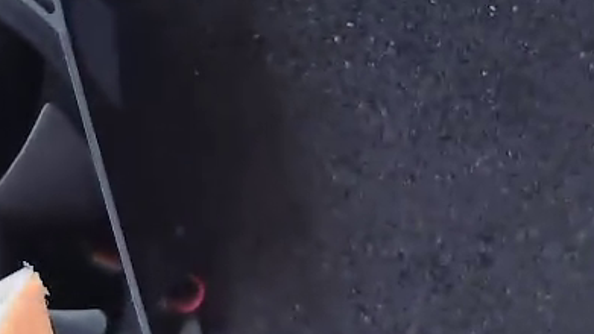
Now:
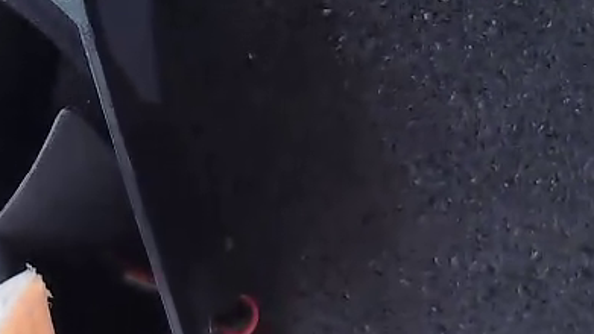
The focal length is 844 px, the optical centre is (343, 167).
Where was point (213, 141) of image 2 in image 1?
[165, 146]
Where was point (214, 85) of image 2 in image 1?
[167, 99]
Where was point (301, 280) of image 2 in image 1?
[239, 265]
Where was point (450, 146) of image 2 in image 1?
[359, 148]
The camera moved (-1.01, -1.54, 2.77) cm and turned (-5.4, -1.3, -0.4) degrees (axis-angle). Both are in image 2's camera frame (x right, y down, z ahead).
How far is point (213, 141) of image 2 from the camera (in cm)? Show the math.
Match in image 1: (165, 146)
Lens distortion: small
With the camera's turn undone = (165, 146) rotated by (5.4, 1.3, 0.4) degrees = (184, 65)
Shift in y = 65 − 141 = -76 px
Pixels from centre = 65 − 167 = -102 px
Depth = (focal length × move down − pixels from centre × move ahead) ÷ shift = (844 × (-1.54) − (-102) × 2.77) ÷ (-76) = (-1299.76 − (-282.54)) ÷ (-76) = -1017.22 ÷ (-76) = 13.4 cm
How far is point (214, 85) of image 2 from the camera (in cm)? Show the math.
Match in image 1: (167, 99)
Lens distortion: small
With the camera's turn undone = (167, 99) rotated by (5.4, 1.3, 0.4) degrees = (186, 17)
Shift in y = 17 − 85 = -68 px
Pixels from centre = 17 − 167 = -150 px
Depth = (focal length × move down − pixels from centre × move ahead) ÷ shift = (844 × (-1.54) − (-150) × 2.77) ÷ (-68) = (-1299.76 − (-415.5)) ÷ (-68) = -884.26 ÷ (-68) = 13.0 cm
